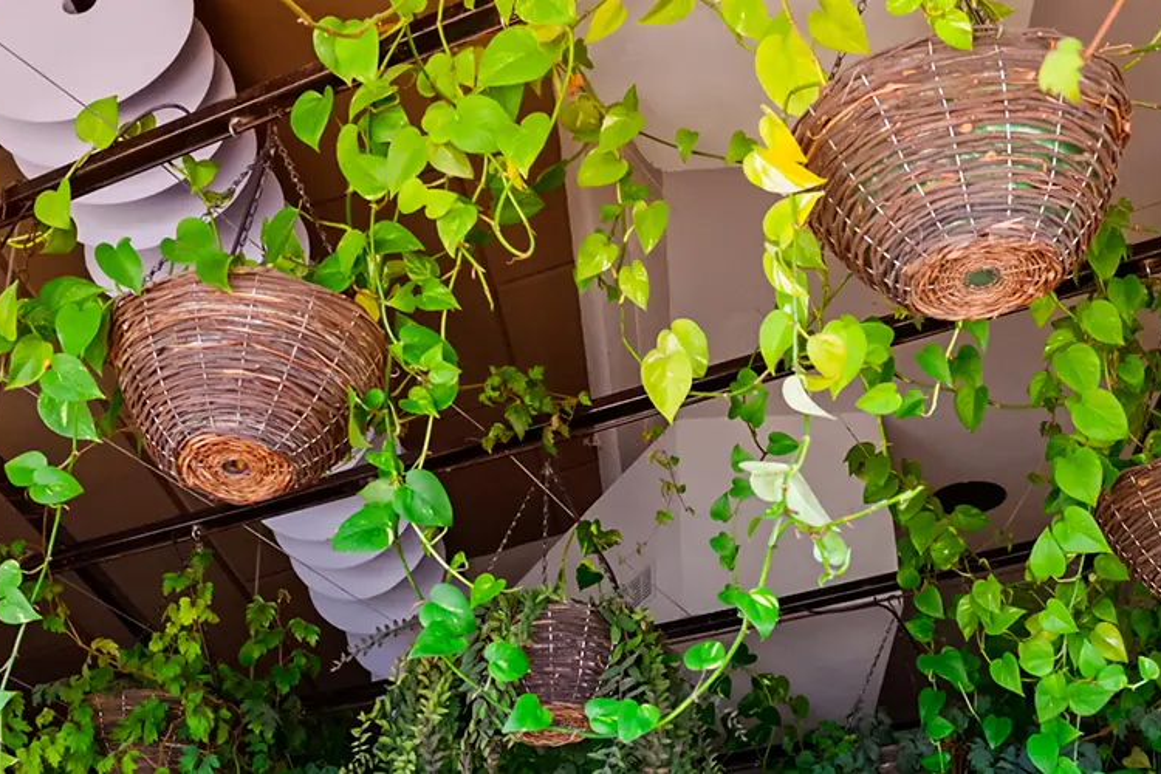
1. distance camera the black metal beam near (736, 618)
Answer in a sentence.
The camera depth at the black metal beam near (736, 618) is 3.41 m.
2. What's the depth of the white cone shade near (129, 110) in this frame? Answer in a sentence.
The camera is separated from the white cone shade near (129, 110) by 2.45 m.
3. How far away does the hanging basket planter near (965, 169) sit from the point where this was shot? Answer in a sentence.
Seen from the camera, the hanging basket planter near (965, 169) lies at a depth of 1.60 m.
